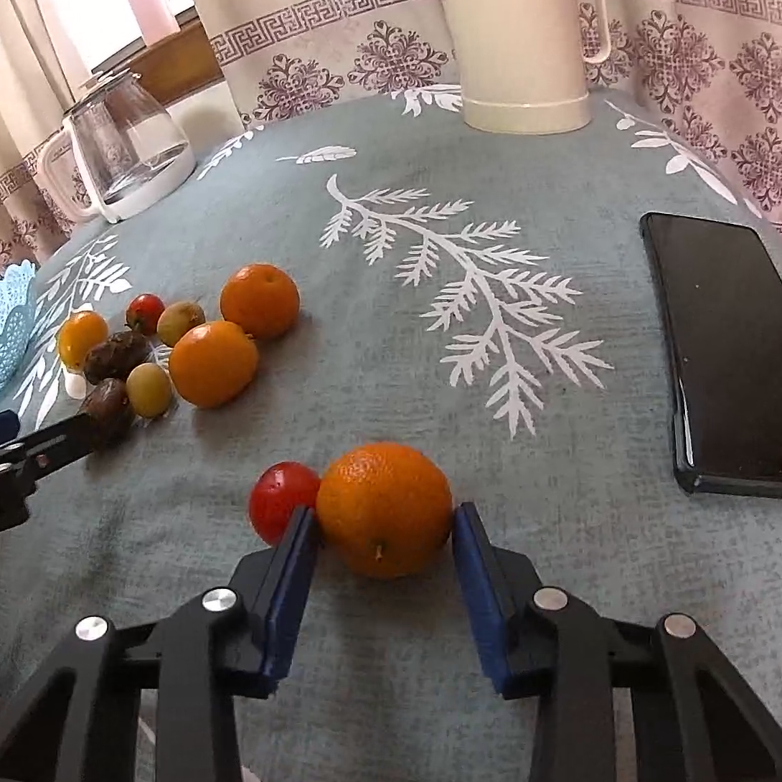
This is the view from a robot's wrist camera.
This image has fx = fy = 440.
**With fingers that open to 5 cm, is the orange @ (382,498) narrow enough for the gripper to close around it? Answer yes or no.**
yes

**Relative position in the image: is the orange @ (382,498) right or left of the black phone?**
left

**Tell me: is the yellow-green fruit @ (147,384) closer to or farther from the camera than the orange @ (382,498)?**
farther

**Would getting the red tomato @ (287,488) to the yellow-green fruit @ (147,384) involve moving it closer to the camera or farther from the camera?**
farther

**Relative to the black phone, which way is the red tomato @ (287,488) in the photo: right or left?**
left

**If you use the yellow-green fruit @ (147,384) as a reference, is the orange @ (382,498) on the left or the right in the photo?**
right

